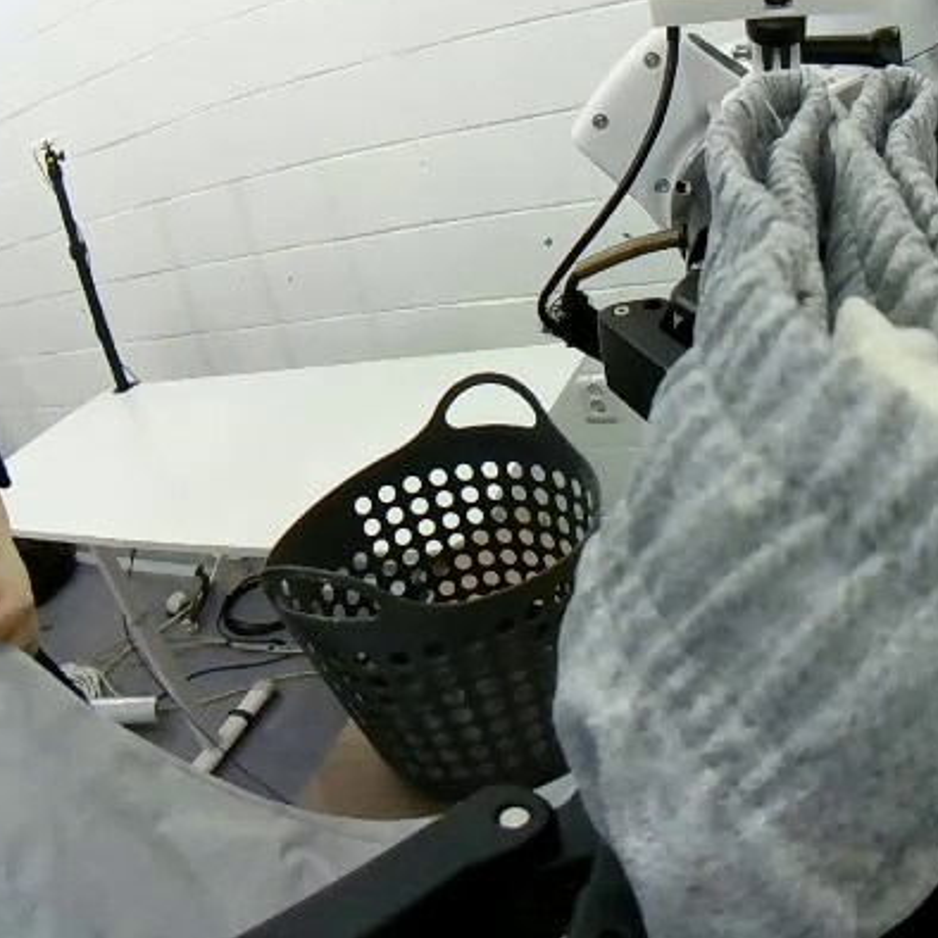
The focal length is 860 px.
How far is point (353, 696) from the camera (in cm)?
53.8
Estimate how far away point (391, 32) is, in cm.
177.0
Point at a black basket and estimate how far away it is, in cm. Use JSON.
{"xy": [415, 653], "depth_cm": 49.4}
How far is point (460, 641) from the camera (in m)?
0.496
